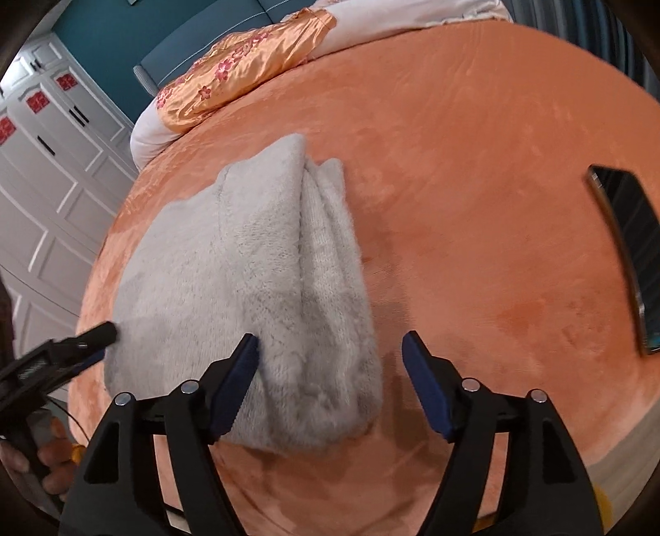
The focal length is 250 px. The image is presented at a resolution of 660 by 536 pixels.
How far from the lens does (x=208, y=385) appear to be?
7.4cm

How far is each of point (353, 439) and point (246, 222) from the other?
0.144 metres

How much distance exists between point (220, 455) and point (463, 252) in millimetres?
230

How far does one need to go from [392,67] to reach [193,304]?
50.0 centimetres

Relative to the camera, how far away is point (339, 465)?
4.54 inches

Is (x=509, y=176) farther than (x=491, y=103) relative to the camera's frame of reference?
No

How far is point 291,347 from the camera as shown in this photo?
0.108m

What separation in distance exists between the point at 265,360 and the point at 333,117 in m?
0.328

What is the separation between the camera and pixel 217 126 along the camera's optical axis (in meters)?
0.591

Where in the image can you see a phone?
(627, 248)

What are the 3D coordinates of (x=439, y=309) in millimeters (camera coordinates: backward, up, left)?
(-138, -24, -65)

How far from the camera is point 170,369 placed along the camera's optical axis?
122 mm

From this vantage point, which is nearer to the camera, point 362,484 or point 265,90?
point 362,484

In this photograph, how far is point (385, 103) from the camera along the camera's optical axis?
284 millimetres

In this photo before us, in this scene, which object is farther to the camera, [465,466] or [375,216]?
[375,216]

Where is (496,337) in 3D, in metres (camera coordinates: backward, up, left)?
(-0.115, -0.039, -0.092)

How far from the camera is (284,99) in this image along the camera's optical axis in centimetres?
45.5

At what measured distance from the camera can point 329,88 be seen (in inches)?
15.48
